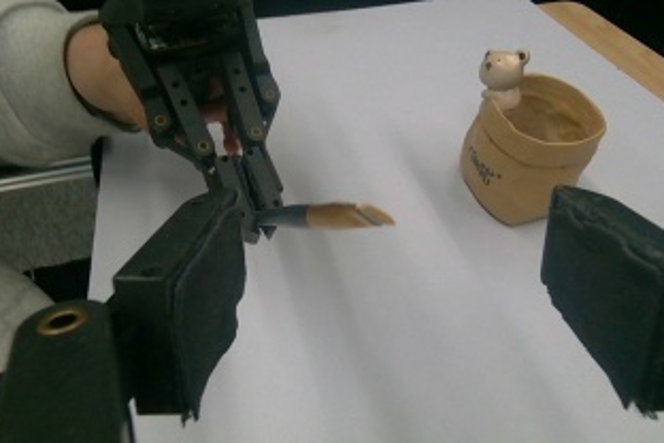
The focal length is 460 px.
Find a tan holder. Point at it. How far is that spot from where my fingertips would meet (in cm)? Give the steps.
Where the fingertips would meet: pixel (389, 214), depth ≈ 11.2 cm
Tan holder: pixel (528, 150), depth ≈ 27.5 cm
Ahead = object depth - fingertip depth = 27.5 - 11.2 = 16.3 cm
Right of the fingertips ≈ 9.6 cm
Down from the fingertips ≈ -2.9 cm
Straight-line distance = sqrt(ahead^2 + right^2 + down^2) = sqrt(16.3^2 + 9.6^2 + (-2.9)^2) = 19.1 cm
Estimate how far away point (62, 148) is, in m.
0.30
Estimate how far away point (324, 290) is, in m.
0.28
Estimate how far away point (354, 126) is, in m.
0.40
